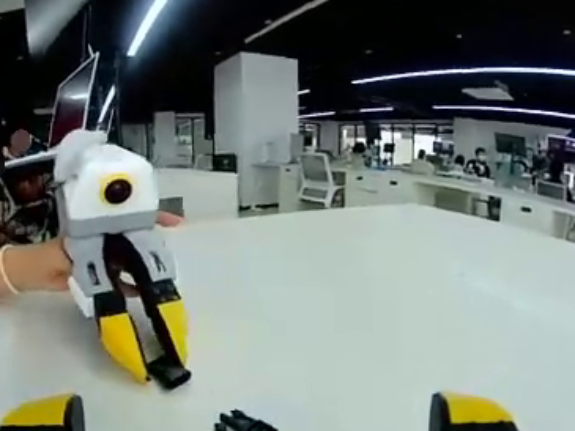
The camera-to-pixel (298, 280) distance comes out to 37.1 cm.
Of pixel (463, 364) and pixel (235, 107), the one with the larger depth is pixel (235, 107).
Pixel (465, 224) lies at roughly 73.5 cm from the camera.
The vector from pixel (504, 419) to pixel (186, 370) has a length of 18.1 cm.
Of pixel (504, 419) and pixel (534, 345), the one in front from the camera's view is pixel (504, 419).
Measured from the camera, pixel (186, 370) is 18.8 cm away.
